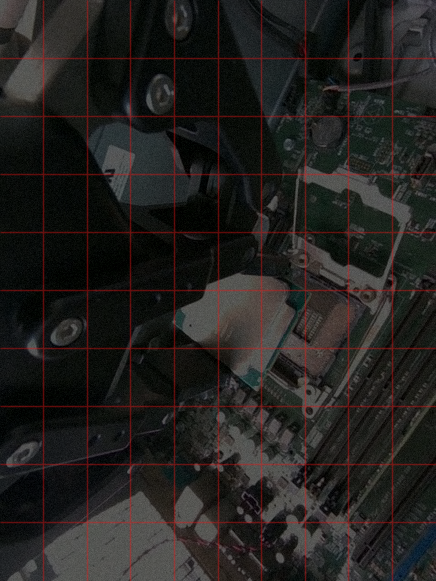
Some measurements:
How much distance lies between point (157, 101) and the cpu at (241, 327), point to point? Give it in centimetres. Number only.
10.0
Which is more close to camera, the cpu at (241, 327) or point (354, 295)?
cpu at (241, 327)
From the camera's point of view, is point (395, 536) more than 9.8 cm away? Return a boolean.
true
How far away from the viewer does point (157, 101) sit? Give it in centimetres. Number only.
6.1
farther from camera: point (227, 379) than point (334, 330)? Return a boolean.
false
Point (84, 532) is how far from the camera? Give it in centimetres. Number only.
21.6
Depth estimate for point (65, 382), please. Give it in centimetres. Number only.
7.6
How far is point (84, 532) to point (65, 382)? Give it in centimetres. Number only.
19.6
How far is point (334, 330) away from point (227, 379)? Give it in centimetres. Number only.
9.7
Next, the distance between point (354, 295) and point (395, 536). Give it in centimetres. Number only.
13.7
